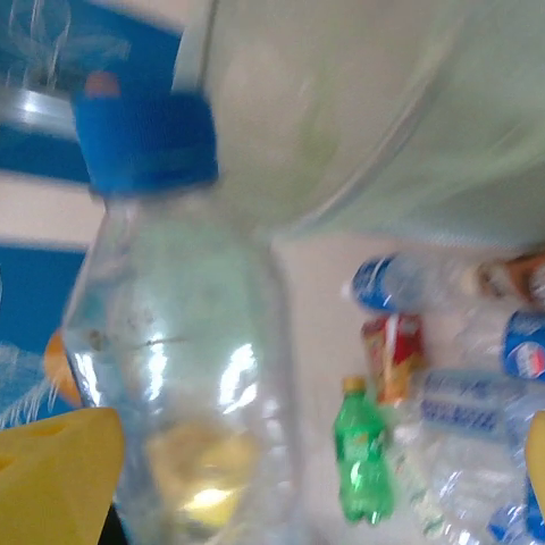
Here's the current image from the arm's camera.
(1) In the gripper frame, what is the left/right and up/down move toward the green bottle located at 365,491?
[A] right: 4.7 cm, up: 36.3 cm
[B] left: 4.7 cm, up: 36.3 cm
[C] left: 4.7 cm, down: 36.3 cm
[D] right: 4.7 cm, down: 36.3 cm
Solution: [D]
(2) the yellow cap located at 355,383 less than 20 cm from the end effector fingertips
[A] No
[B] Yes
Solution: [A]
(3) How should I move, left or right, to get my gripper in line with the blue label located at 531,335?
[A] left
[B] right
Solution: [B]
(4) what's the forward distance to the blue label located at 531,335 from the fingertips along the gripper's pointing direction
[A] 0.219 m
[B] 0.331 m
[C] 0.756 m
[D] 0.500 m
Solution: [A]
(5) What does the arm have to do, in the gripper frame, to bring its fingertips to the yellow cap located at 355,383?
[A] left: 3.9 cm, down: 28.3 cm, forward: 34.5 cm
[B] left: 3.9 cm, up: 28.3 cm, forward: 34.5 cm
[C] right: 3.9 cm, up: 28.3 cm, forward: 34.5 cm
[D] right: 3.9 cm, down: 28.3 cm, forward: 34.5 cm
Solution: [D]
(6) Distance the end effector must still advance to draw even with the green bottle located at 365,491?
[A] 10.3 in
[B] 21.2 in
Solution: [A]
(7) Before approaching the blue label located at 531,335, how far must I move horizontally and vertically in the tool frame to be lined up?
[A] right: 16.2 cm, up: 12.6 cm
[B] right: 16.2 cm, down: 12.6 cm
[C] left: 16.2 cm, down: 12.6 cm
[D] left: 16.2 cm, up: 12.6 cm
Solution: [B]
